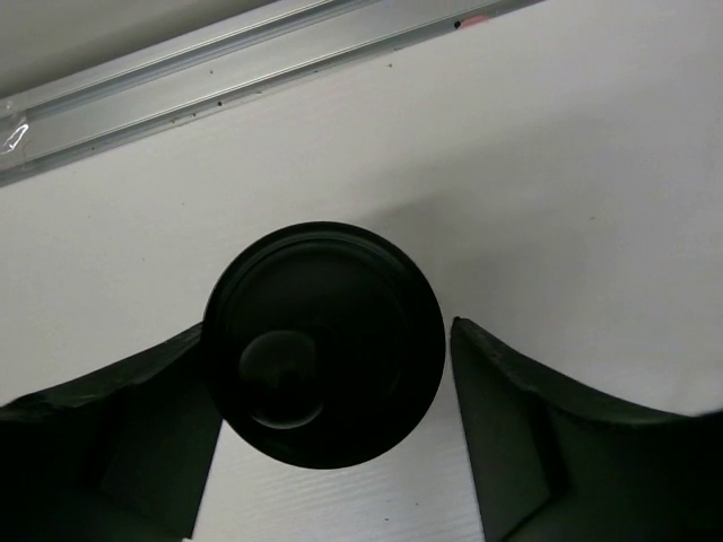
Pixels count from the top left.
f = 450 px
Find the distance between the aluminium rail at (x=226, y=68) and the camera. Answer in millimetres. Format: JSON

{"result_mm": 228}

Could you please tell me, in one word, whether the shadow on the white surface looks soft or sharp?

Soft

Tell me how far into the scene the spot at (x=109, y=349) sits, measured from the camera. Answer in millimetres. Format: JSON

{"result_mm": 230}

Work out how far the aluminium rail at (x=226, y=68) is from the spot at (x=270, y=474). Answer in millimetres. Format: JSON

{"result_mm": 208}

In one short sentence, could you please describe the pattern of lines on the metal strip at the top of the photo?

The metal strip has straight, parallel lines running along its length.

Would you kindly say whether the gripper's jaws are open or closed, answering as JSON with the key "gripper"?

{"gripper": "open"}

